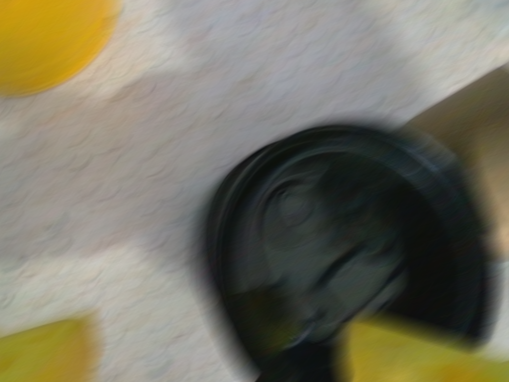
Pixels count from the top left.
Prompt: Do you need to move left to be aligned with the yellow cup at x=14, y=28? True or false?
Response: True

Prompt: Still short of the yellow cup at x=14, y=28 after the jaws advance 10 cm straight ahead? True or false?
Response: False

